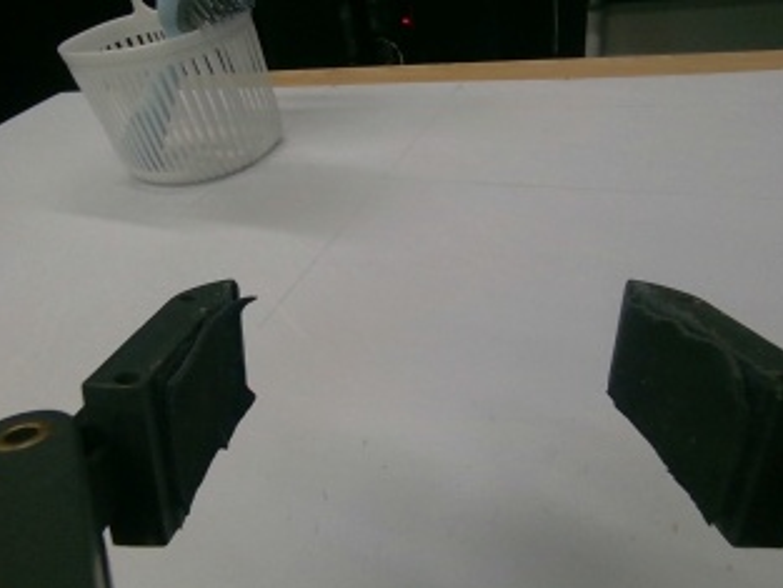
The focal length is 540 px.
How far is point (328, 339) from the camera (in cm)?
23.2
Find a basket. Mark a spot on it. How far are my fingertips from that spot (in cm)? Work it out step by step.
Where the fingertips would meet: at (427, 341), depth ≈ 11.2 cm
Basket: at (173, 106), depth ≈ 33.9 cm
Ahead = object depth − fingertip depth = 33.9 − 11.2 = 22.7 cm
Right of the fingertips ≈ -14.0 cm
Down from the fingertips ≈ -13.1 cm
Total distance = √(ahead² + right² + down²) = √(22.7² + (-14.0)² + (-13.1)²) = 29.7 cm
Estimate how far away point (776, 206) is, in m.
0.243
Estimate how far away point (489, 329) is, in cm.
21.8
